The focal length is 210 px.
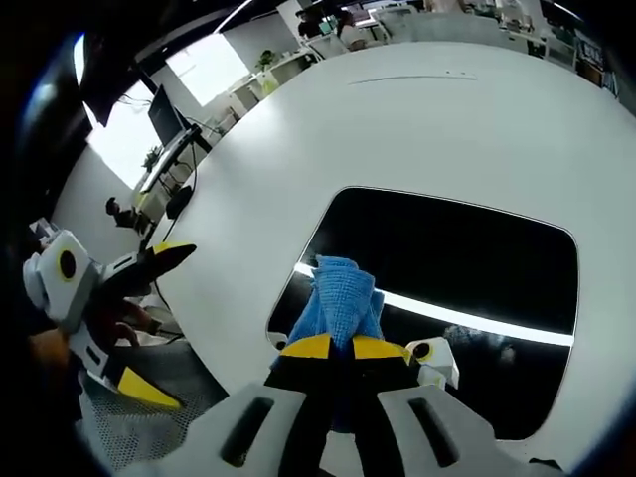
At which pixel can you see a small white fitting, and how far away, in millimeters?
(429, 357), 99 millimeters

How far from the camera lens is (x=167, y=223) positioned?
17.49 inches

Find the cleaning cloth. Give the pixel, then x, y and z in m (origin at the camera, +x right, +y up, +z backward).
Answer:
(339, 296), at (0.005, -0.028, -0.103)

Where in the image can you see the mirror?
[466,272]

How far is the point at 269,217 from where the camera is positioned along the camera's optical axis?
0.766 feet

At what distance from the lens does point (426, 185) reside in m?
0.166

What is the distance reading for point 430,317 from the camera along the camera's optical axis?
11.3cm

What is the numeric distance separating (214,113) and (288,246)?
4844 millimetres

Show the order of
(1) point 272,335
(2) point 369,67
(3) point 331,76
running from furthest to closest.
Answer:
1. (3) point 331,76
2. (2) point 369,67
3. (1) point 272,335

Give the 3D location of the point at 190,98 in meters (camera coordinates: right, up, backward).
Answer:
(-2.894, 2.963, -2.851)

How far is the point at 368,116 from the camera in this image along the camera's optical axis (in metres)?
0.268

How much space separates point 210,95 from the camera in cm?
311.6

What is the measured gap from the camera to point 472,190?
0.144 m

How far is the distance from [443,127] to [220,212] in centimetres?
34.1

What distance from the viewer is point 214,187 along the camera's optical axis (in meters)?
0.374

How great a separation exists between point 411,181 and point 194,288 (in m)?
0.292

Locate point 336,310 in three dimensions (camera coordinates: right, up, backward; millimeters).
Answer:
(3, -35, -100)

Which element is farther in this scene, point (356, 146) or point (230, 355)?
point (356, 146)

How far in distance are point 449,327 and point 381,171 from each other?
15.6 centimetres

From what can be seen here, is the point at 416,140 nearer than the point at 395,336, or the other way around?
the point at 395,336
